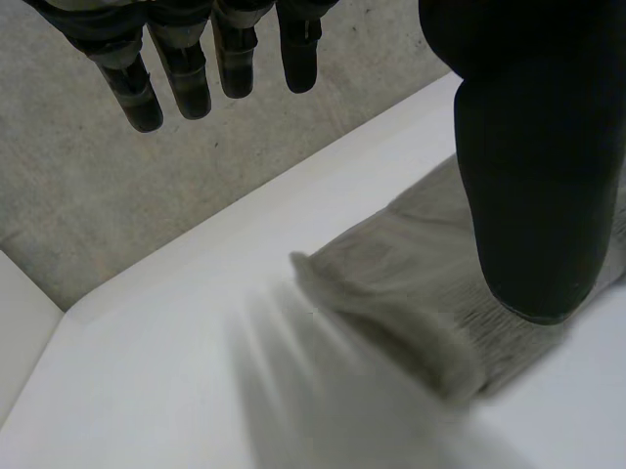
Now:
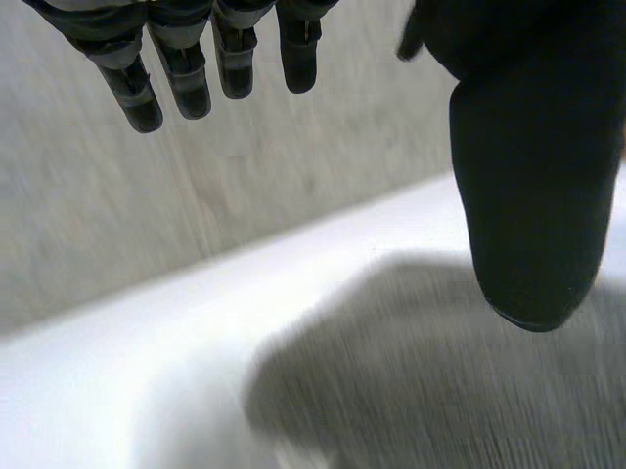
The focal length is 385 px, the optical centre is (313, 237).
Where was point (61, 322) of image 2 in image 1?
[244, 200]
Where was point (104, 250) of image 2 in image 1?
[259, 139]
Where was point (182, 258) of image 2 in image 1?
[320, 137]
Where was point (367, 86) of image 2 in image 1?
out of view
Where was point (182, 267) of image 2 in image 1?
[321, 144]
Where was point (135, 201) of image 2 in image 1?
[275, 91]
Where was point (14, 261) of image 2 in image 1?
[200, 158]
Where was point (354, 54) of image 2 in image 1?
out of view
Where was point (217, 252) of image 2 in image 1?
[348, 127]
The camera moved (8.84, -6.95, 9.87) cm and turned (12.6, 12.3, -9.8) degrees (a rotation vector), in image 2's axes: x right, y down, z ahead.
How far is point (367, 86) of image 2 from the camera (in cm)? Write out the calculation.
In image 1: out of view, so can't triangulate
Depth ~ 73.1 cm
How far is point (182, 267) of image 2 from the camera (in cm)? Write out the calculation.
In image 1: (321, 144)
Lens distortion: small
Without the rotation = (321, 144) rotated by (-12.6, -12.3, 9.8) degrees = (247, 225)
Shift in x = 247 - 182 = 65 px
Pixels from centre = 247 - 313 = -66 px
Depth = (focal length * move right - pixels from centre * move ahead) / shift = (385 * 8.84 - (-66) * 9.87) / 65 = (3403.4 - (-651.42)) / 65 = 4054.82 / 65 = 62.4 cm
